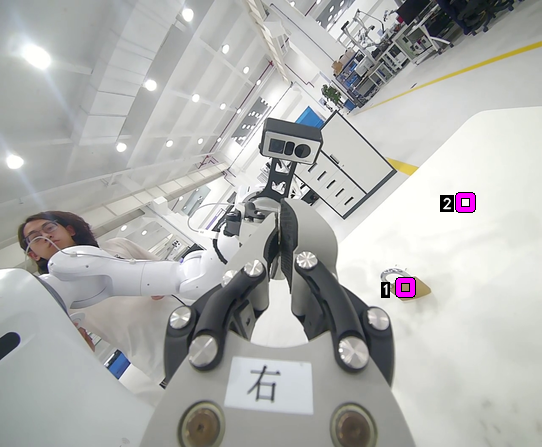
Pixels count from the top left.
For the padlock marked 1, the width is 2 inches.
